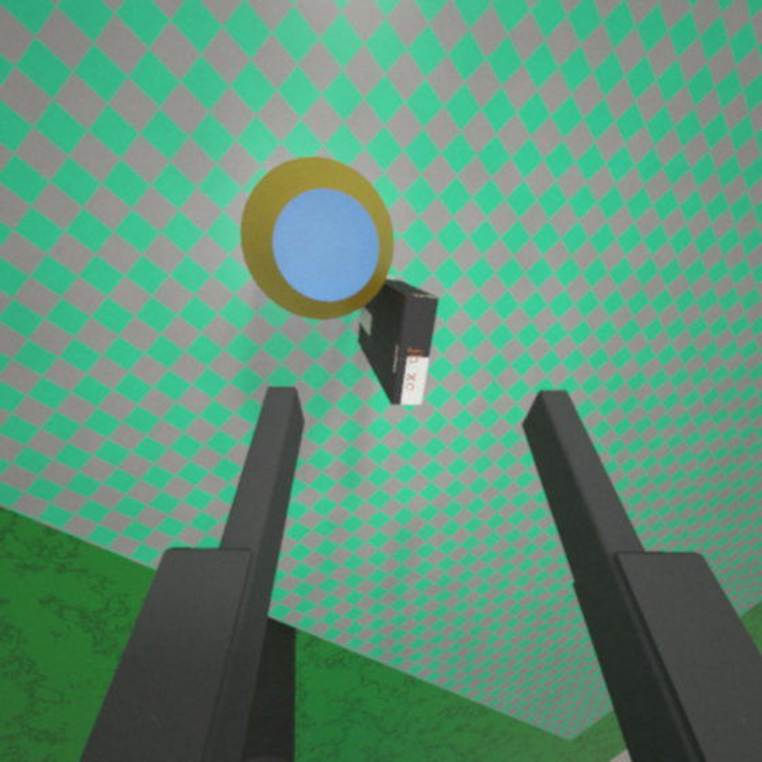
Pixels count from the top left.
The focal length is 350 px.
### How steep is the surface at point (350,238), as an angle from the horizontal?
0°

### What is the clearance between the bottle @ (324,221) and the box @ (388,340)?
6 mm

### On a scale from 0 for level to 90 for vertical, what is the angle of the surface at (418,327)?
0°

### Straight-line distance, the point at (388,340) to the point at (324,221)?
70 mm

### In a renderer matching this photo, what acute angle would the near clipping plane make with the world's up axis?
65°

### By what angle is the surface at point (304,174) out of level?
57°

